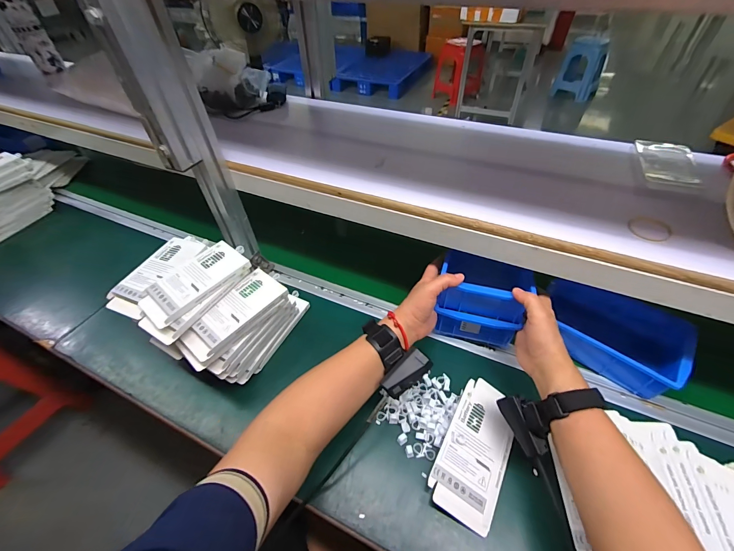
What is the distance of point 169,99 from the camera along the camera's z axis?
432 millimetres

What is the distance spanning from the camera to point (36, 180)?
804 millimetres

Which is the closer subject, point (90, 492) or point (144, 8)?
point (144, 8)

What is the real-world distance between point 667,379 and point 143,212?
4.145ft

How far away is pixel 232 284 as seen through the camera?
1.641 ft

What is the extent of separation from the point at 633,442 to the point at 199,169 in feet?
2.37

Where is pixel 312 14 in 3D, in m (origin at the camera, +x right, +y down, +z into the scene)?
(-0.104, -0.500, 0.625)

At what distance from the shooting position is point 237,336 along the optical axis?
467mm

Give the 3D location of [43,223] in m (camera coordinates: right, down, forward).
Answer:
(-0.803, -0.129, 0.810)

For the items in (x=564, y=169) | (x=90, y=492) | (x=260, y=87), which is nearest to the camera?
(x=564, y=169)

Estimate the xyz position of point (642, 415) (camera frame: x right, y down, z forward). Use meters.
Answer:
(0.388, 0.197, 0.459)

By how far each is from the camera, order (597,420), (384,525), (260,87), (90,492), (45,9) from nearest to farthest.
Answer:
(597,420) < (384,525) < (260,87) < (45,9) < (90,492)

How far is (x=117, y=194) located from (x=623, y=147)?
3.998 feet

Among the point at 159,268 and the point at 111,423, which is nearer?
the point at 159,268

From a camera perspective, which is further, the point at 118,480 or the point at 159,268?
the point at 118,480

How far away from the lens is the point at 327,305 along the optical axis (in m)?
0.61

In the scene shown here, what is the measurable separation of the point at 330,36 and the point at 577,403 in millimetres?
785

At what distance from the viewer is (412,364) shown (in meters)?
0.42

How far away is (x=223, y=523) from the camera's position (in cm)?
25.7

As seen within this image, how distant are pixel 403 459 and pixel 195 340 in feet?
1.08

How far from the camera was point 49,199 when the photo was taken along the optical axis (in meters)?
0.80

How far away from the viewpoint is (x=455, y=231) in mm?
548

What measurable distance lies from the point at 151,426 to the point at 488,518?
1.15 m
